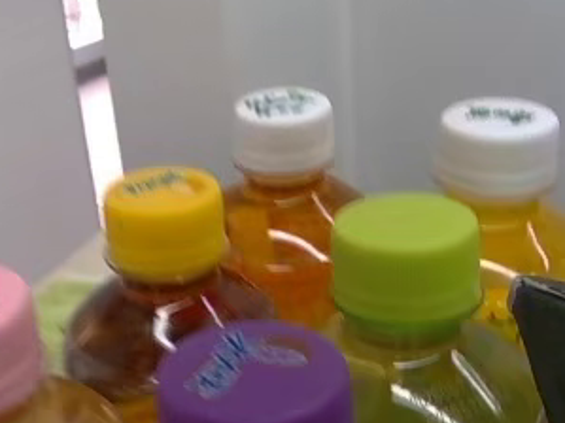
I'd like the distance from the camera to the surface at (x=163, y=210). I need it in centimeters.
18.4
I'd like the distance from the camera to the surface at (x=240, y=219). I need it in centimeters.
24.5
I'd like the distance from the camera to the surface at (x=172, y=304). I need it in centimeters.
19.6
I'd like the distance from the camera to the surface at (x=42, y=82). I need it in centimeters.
90.5
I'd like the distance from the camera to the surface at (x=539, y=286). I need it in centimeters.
10.1
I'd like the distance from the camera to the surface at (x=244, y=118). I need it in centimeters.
24.2
